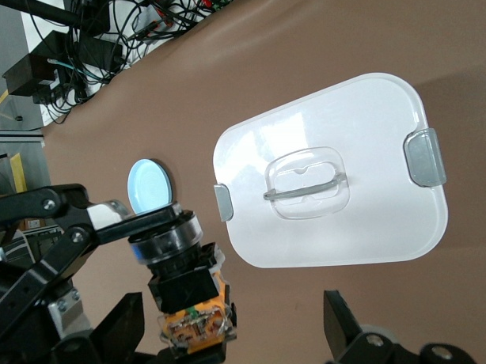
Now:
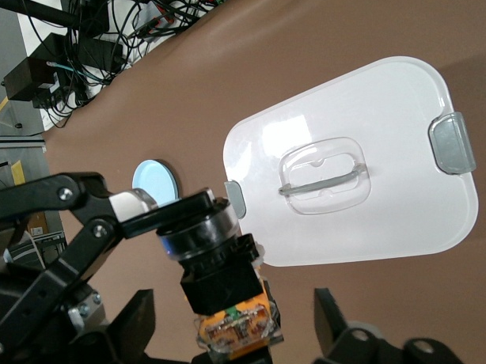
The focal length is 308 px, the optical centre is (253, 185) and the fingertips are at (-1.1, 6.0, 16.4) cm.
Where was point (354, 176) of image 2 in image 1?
[334, 184]
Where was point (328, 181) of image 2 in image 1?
[310, 188]
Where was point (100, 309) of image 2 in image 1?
[78, 305]
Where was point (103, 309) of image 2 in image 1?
[81, 305]
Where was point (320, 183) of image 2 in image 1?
[303, 190]
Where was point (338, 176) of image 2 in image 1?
[319, 184]
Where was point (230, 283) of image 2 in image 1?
[190, 286]
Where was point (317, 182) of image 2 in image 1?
[300, 189]
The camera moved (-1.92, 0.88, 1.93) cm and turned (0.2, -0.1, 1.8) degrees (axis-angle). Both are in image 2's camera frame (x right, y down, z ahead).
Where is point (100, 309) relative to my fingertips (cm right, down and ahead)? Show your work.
In image 1: (78, 305)
Lens distortion: small
Without the rotation = (78, 305) rotated by (-0.2, 0.1, -1.8) degrees = (82, 312)
Shift in x = 82 − 100 = -18 px
Pixels from centre = 82 − 253 = -171 px
Depth = (focal length × move right − pixels from centre × move ahead) ÷ shift = (308 × (-1.92) − (-171) × 1.93) ÷ (-18) = (-591.36 − (-330.03)) ÷ (-18) = -261.33 ÷ (-18) = 14.5 cm
Right of the camera = (x − centre x) × depth ÷ focal length = (100 − 253) × 14.5 ÷ 308 = -7.2 cm
Down from the camera = (y − centre y) × depth ÷ focal length = (309 − 185) × 14.5 ÷ 308 = 5.8 cm
From the fingertips = (right, down, depth) − fingertips = (-7.2, 5.8, 14.5) − (-1.1, 6.0, 16.4) = (-6.1, -0.2, -1.9) cm
Between the fingers? no
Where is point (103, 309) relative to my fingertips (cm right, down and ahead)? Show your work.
In image 1: (81, 305)
Lens distortion: small
Without the rotation = (81, 305) rotated by (-0.2, 0.1, -1.8) degrees = (85, 311)
Shift in x = 85 − 103 = -18 px
Pixels from centre = 85 − 253 = -168 px
Depth = (focal length × move right − pixels from centre × move ahead) ÷ shift = (308 × (-1.92) − (-168) × 1.93) ÷ (-18) = (-591.36 − (-324.24)) ÷ (-18) = -267.12 ÷ (-18) = 14.8 cm
Right of the camera = (x − centre x) × depth ÷ focal length = (103 − 253) × 14.8 ÷ 308 = -7.2 cm
Down from the camera = (y − centre y) × depth ÷ focal length = (309 − 185) × 14.8 ÷ 308 = 6.0 cm
From the fingertips = (right, down, depth) − fingertips = (-7.2, 6.0, 14.8) − (-1.1, 6.0, 16.4) = (-6.1, 0.0, -1.6) cm
Between the fingers? no
